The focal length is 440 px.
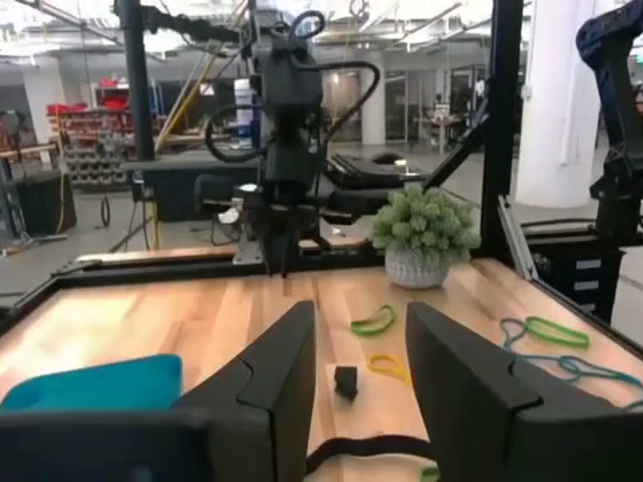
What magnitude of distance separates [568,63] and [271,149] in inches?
131.77

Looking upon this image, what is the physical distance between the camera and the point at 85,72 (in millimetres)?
4353

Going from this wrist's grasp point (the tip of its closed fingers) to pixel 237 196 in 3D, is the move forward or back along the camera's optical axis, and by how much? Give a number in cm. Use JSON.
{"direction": "forward", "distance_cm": 36.1}

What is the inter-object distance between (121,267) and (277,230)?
38.9cm

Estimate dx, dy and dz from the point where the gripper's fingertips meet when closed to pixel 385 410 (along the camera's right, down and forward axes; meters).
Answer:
(0.046, 0.131, 0.274)

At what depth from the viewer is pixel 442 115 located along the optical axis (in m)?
4.329

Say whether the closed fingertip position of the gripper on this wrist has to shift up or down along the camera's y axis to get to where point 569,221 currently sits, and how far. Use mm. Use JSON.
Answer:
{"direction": "up", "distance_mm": 58}

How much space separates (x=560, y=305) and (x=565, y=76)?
10.364 ft

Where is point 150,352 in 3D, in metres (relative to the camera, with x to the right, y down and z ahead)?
(-0.197, 0.129, 0.499)

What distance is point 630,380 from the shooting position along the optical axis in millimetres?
400

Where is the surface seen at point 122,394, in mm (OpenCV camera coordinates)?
(-165, 127, 356)

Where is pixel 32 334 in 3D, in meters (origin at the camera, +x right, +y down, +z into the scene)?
(-0.374, 0.121, 0.557)

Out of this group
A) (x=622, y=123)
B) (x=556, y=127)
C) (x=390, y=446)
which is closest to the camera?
(x=390, y=446)

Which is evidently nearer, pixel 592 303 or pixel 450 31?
pixel 592 303

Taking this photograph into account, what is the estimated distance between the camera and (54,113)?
4068 millimetres

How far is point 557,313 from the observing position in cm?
53.6

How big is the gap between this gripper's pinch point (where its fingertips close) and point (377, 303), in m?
0.493

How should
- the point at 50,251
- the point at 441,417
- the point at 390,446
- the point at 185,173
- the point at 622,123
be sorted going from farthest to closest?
the point at 50,251, the point at 185,173, the point at 622,123, the point at 390,446, the point at 441,417

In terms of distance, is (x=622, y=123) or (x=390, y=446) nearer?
(x=390, y=446)

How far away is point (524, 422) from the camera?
0.183 ft

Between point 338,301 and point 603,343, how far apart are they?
0.317 meters

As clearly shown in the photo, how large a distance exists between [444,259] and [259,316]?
0.861 ft

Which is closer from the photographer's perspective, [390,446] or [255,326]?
[390,446]

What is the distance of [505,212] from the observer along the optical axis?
70.3 cm

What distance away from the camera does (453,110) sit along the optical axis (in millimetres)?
4396

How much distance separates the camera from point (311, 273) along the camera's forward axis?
0.713 metres

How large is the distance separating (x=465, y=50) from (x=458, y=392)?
4881 millimetres
